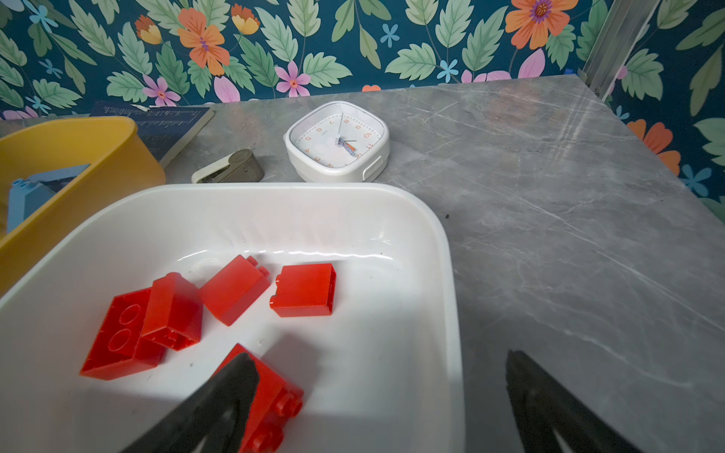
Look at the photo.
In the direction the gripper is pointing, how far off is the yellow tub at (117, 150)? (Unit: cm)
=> 16.8 centimetres
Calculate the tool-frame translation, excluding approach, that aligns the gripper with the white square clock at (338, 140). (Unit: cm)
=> left 3.7 centimetres, then up 4.2 centimetres
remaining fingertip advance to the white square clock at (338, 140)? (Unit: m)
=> 0.198 metres
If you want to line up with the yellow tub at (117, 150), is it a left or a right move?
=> left
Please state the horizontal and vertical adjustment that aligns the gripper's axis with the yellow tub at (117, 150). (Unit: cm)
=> left 23.5 centimetres, then up 3.9 centimetres
